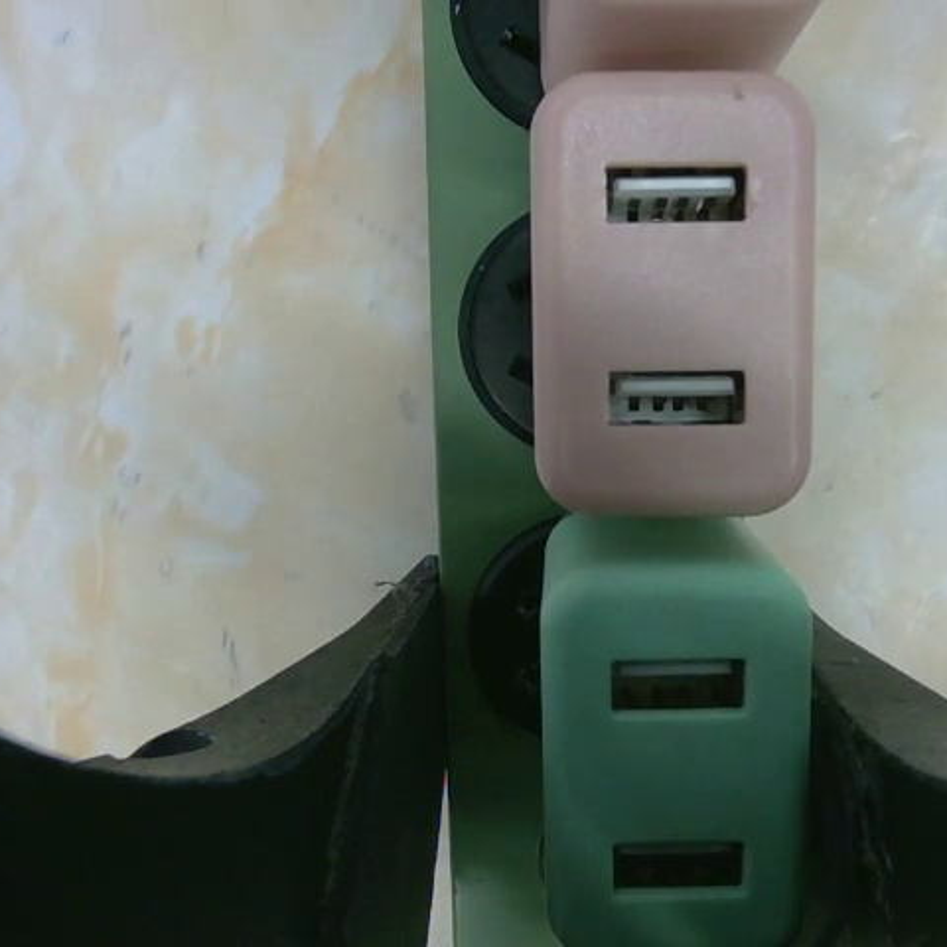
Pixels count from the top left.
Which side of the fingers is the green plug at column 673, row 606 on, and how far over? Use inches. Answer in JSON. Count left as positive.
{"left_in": -0.3}
